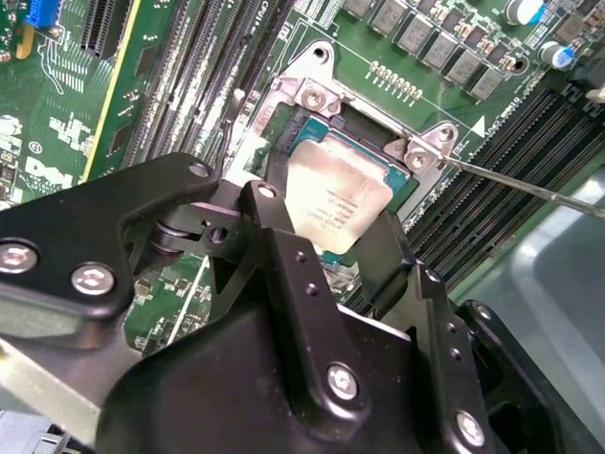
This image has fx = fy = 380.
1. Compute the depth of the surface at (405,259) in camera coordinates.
Approx. 12.0 cm
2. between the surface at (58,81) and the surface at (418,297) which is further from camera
The surface at (58,81)
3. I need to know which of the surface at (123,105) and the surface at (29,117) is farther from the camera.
The surface at (29,117)
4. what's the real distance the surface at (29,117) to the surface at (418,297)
Approx. 15.7 cm
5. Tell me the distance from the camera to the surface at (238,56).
Approx. 13.0 cm
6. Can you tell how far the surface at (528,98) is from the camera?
Approx. 13.7 cm
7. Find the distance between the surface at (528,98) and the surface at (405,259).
Approx. 7.8 cm
